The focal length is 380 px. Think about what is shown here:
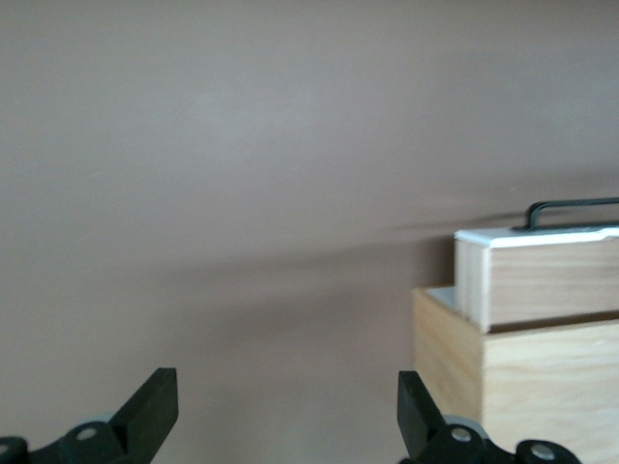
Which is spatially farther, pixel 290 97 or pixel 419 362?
pixel 419 362

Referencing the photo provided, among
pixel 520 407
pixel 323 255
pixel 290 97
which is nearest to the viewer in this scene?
pixel 520 407

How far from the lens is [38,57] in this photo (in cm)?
48.4

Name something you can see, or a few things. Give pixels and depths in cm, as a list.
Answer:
- table (243, 175): 54.2 cm

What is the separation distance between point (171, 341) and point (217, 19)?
18.27 inches

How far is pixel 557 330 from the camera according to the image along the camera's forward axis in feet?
1.37

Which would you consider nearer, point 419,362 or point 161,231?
point 161,231

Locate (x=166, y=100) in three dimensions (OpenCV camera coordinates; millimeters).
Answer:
(-200, -187, 512)

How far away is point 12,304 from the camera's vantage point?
1.721 feet

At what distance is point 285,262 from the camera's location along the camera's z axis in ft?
1.88

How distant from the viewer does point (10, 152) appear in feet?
1.63

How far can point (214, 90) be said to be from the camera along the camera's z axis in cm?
51.8

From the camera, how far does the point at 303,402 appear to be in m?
0.61

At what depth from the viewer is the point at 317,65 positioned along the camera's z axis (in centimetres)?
53.2

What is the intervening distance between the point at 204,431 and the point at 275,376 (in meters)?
0.14

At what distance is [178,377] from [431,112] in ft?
1.83

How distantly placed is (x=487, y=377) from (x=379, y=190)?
293 mm

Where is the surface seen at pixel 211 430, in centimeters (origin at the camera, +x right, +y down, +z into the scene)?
(-16.1, 31.0, 59.3)
